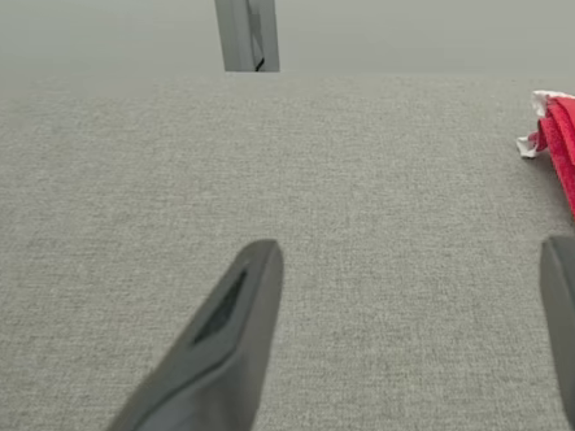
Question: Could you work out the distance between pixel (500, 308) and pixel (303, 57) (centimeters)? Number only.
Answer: 41.0

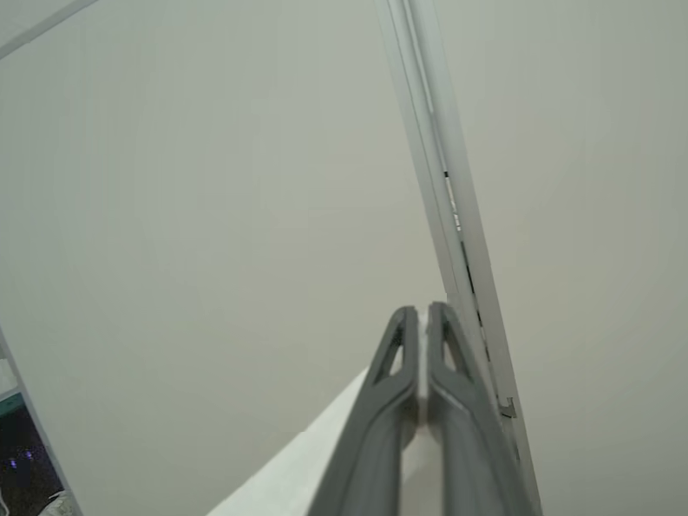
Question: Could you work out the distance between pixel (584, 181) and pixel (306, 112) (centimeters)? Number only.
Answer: 20.5

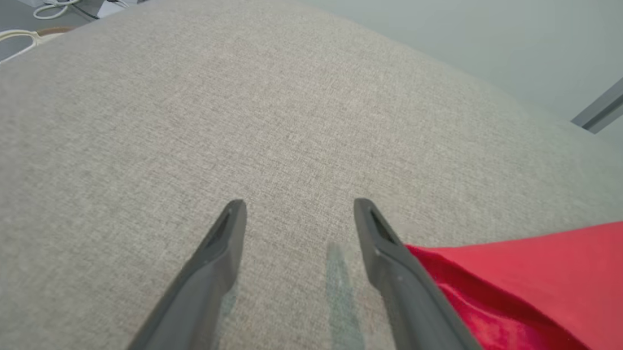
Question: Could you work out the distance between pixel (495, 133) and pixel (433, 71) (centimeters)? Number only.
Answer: 7.4

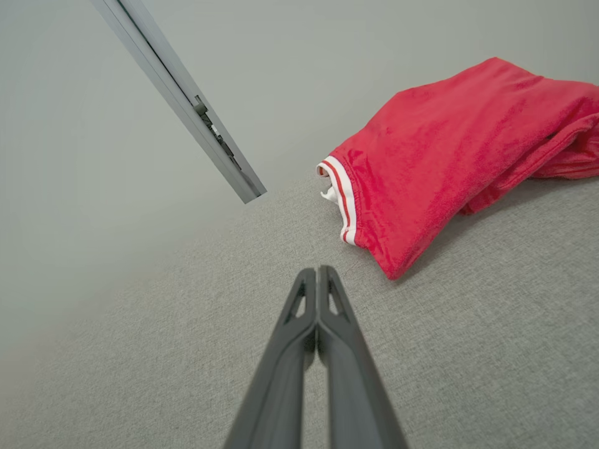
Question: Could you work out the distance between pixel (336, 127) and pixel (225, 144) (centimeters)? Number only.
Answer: 20.6

